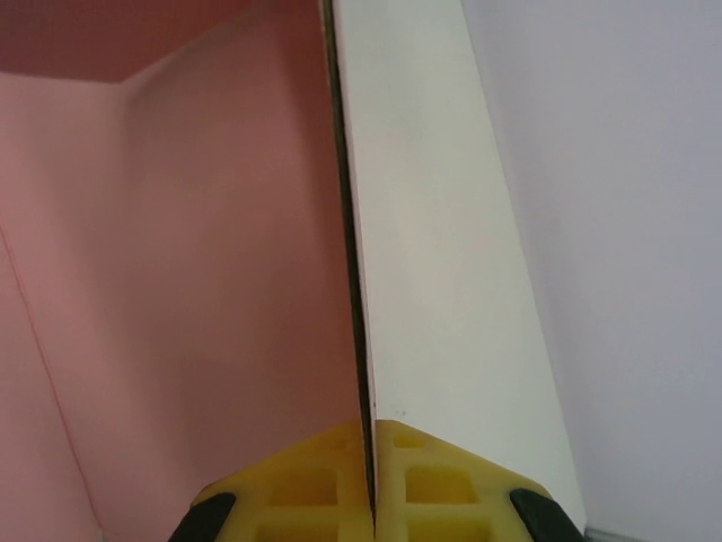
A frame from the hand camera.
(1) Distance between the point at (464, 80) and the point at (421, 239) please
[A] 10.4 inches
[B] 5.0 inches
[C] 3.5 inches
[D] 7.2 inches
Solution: D
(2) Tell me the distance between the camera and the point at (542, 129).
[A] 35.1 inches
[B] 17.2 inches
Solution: B
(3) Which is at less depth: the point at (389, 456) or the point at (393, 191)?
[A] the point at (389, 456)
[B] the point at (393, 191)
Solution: A
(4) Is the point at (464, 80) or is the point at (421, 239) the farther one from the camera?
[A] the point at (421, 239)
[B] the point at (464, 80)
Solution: B
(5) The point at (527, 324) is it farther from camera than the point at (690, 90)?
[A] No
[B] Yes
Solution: B
